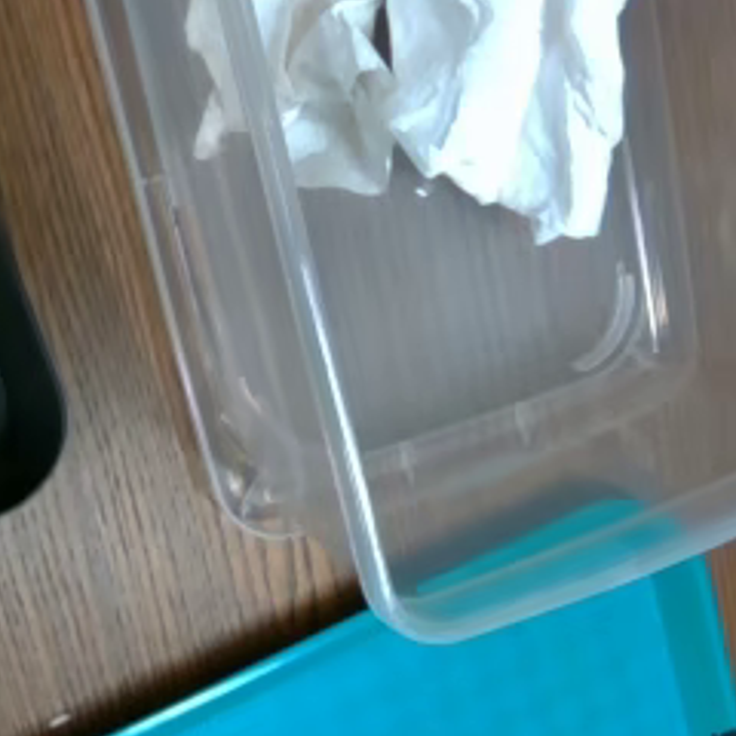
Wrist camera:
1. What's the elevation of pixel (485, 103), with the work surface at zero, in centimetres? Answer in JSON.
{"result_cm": 6.4}
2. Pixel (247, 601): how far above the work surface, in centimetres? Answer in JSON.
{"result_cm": 0.0}
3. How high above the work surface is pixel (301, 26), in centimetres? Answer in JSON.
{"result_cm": 5.3}
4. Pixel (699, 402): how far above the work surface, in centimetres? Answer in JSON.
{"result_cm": 1.9}
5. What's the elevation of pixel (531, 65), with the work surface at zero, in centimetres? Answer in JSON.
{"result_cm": 6.9}
